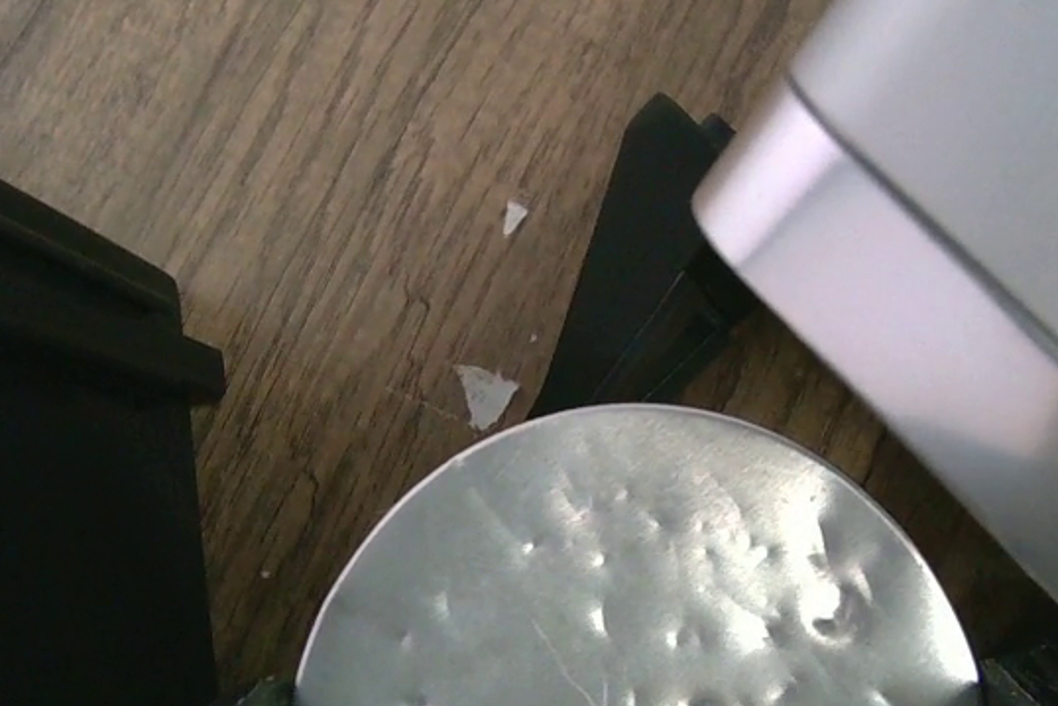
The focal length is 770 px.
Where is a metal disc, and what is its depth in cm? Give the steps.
Location: (622, 632)
Opposite edges: (305, 654), (972, 654)
Size in the image = 972 - 305 = 667 px
Real size ≈ 7.9 cm
Depth = focal length × real size / size in the image = 770 × 7.9 / 667 = 9.1 cm
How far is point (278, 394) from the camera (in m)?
0.168
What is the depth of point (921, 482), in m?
0.158
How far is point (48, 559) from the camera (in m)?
0.114
